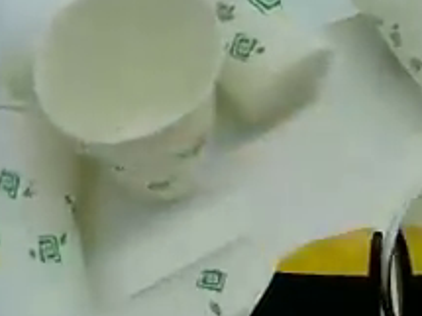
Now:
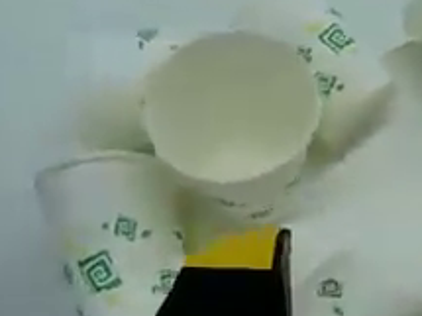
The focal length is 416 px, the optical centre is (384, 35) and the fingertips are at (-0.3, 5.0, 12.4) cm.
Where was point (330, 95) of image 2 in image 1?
[249, 58]
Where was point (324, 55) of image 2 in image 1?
[249, 15]
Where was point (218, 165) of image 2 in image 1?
[104, 123]
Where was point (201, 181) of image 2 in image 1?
[69, 136]
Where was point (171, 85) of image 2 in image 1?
[68, 31]
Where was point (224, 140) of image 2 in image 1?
[116, 96]
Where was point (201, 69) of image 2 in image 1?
[101, 15]
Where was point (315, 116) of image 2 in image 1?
[211, 76]
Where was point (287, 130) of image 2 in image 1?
[181, 89]
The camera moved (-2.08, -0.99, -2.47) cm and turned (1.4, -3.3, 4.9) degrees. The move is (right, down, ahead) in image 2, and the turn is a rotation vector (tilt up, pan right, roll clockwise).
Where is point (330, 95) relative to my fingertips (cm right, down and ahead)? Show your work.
Match in image 1: (249, 58)
Lens distortion: too large to triangulate
Estimated depth ~ 20.0 cm
Right of the camera = (x - centre x) * depth / focal length = (330 - 384) * 20.0 / 416 = -2.6 cm
Down from the camera = (y - centre y) * depth / focal length = (95 - 35) * 20.0 / 416 = 2.9 cm
From the fingertips = (right, down, depth) - fingertips = (-2.6, 2.9, 20.0) - (-0.3, 5.0, 12.4) = (-2.3, -2.1, 7.6) cm
Would closing now pinch that exact spot? no
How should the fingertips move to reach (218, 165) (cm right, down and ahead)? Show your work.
Match in image 1: (104, 123)
Lens distortion: too large to triangulate
Estimated depth ~ 13.4 cm
Right of the camera ~ -5.9 cm
Down from the camera ~ 4.6 cm
From the fingertips = (right, down, depth) - fingertips = (-5.9, 4.6, 13.4) - (-0.3, 5.0, 12.4) = (-5.6, -0.4, 1.0) cm
Would closing now pinch that exact spot? no
